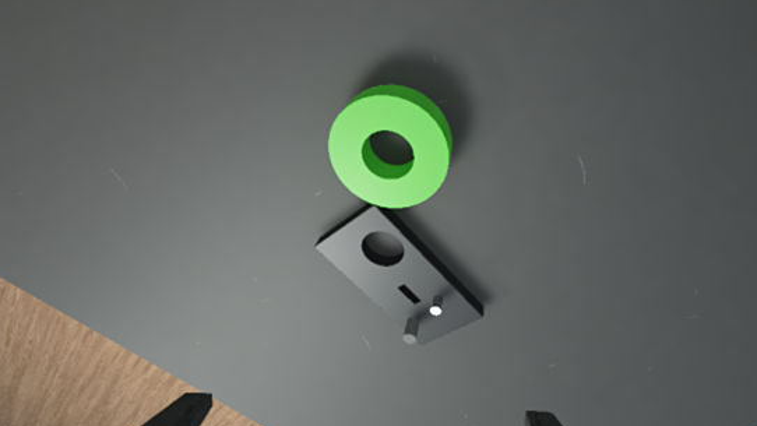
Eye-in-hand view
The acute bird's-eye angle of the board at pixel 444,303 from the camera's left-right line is 46 degrees.
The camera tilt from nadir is 36 degrees.
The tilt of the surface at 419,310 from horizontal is 1 degree.
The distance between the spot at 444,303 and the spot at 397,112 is 150 mm.
